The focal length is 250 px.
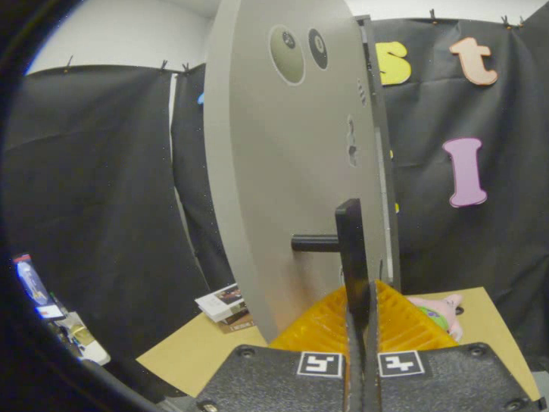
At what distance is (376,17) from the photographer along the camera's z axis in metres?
0.80

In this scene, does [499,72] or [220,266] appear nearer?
[499,72]

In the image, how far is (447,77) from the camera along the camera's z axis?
2.294 ft

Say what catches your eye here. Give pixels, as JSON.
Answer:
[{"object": "black cloth wall", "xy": [92, 201]}, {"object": "grey cabinet door", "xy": [289, 163]}, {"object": "table", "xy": [198, 357]}, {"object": "door handle", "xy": [350, 247]}]

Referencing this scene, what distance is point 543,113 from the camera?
475mm

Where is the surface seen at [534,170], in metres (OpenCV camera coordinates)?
(1.001, -0.158, 0.566)

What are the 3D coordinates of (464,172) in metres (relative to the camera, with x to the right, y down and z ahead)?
(0.725, -0.151, 0.748)

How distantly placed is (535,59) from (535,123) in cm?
35.6

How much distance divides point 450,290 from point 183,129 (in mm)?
1607

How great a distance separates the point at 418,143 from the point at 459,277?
0.73 m

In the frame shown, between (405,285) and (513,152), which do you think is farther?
(405,285)

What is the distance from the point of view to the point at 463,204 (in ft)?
2.54

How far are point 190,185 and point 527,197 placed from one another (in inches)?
61.43

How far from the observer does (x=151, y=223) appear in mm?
1136

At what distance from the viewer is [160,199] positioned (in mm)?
1185

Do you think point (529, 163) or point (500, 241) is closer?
point (529, 163)

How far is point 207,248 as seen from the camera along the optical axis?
4.122 ft

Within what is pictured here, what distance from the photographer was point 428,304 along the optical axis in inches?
23.25
